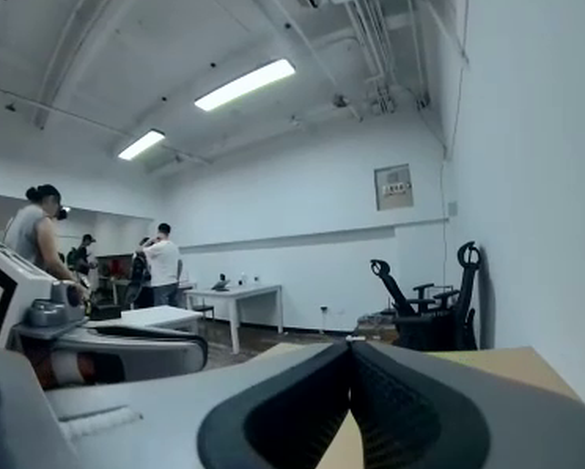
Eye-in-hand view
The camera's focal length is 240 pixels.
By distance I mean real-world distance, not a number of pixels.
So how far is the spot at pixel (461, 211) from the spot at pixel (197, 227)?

441 centimeters

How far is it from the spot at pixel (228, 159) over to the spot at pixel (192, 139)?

73 centimeters

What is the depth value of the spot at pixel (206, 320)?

435 centimeters

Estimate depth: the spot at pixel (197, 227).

466 centimeters

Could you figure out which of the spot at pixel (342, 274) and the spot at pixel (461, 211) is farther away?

the spot at pixel (342, 274)

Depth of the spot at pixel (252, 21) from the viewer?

191 centimeters

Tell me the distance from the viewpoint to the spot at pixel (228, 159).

427 centimeters

